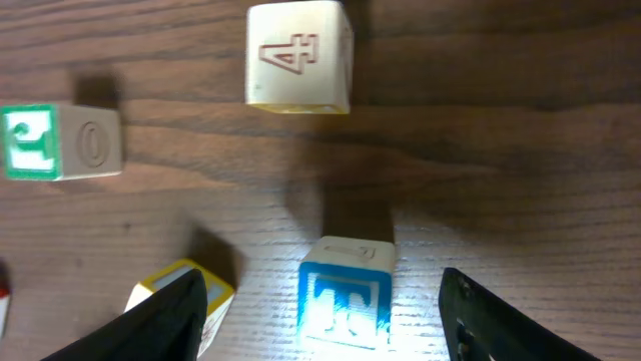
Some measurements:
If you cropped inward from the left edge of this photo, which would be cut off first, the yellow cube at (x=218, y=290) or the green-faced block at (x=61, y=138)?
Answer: The green-faced block
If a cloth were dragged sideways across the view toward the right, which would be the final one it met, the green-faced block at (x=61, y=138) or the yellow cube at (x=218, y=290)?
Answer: The yellow cube
